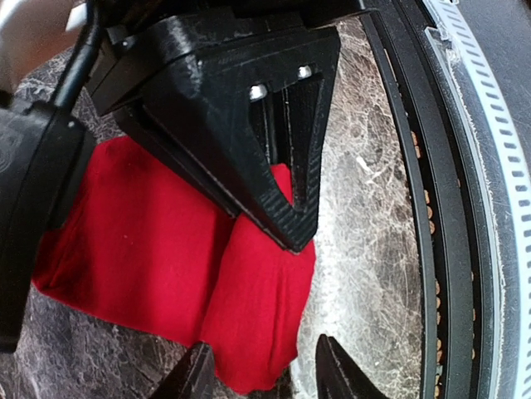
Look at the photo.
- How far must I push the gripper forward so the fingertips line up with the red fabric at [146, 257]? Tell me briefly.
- 3.4 cm in the pointing direction.
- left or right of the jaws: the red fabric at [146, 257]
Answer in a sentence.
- I'm going with left.
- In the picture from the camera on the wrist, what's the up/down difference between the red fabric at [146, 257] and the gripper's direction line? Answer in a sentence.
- The red fabric at [146, 257] is 1.5 cm up.
